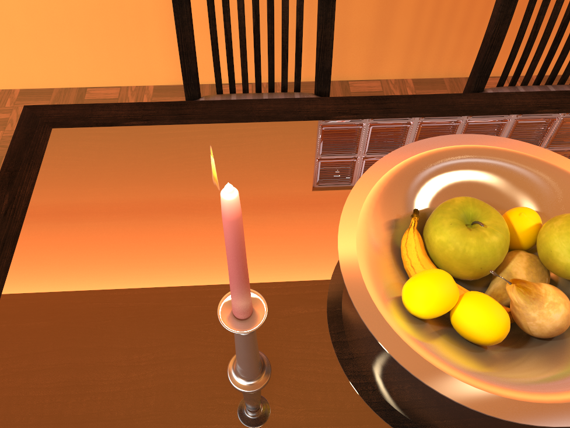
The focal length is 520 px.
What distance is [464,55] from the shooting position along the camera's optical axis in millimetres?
1641

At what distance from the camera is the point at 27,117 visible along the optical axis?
73 cm

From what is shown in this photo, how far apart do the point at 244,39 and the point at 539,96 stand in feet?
1.67

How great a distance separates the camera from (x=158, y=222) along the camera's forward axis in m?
0.63

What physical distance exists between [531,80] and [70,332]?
1656 mm

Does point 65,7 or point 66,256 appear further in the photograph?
point 65,7

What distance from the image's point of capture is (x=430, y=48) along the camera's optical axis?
1610 mm

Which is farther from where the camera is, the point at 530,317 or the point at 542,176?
the point at 542,176

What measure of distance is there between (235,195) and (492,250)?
1.07 ft

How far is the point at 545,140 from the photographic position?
720 millimetres

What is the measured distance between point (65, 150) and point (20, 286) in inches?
8.2

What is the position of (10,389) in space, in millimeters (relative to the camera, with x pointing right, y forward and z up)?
(-267, 504, -171)

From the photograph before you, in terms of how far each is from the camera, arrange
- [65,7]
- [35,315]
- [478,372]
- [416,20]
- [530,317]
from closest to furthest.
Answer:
[478,372] < [530,317] < [35,315] < [65,7] < [416,20]

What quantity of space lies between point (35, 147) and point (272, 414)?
0.48 metres

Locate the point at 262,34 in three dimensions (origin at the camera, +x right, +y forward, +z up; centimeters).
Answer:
(-7, 154, 53)

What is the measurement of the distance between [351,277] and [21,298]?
36 cm

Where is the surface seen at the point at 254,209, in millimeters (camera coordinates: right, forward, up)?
(-38, 641, 6)

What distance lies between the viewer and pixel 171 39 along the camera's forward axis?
60.4 inches

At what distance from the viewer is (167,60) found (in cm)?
159

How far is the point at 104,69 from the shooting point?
1604 mm

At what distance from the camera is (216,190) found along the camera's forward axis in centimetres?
66

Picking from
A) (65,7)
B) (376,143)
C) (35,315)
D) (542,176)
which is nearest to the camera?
(35,315)
